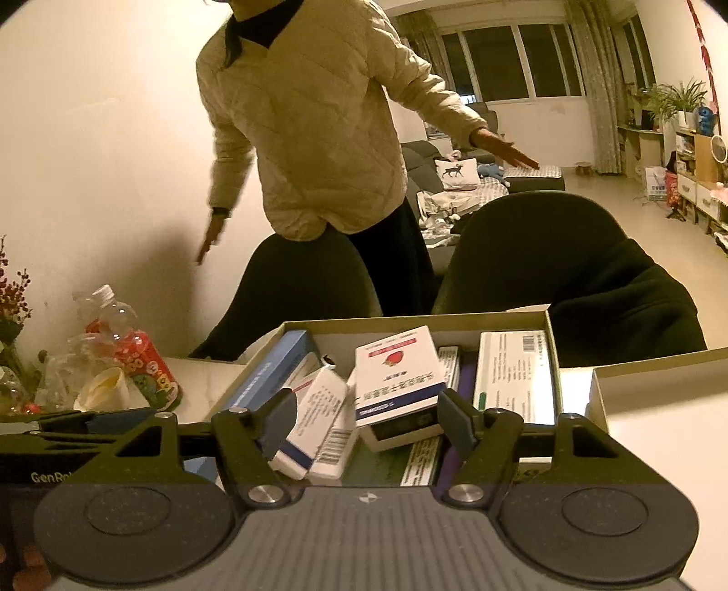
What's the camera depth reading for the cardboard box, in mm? 284 millimetres
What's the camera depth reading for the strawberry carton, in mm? 223 millimetres
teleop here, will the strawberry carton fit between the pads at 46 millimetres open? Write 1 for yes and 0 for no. 0
